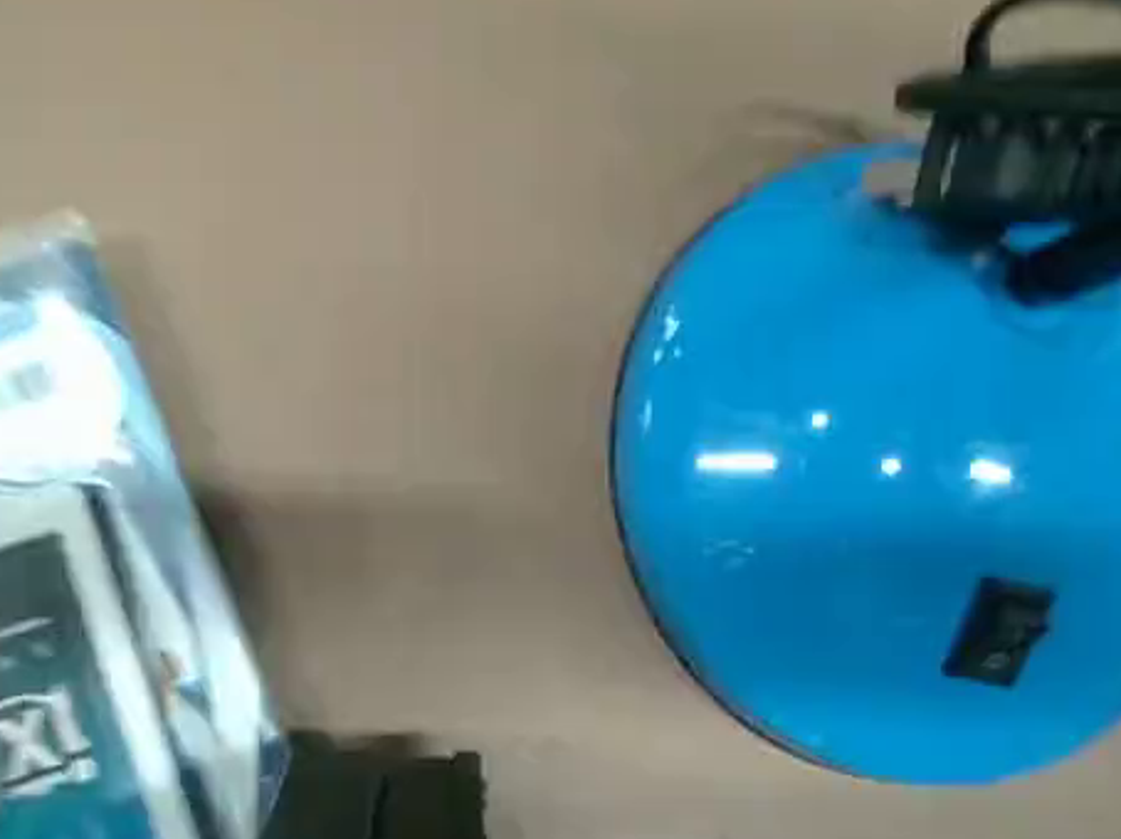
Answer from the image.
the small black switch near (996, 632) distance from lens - 18 cm
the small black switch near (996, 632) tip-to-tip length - 2 cm
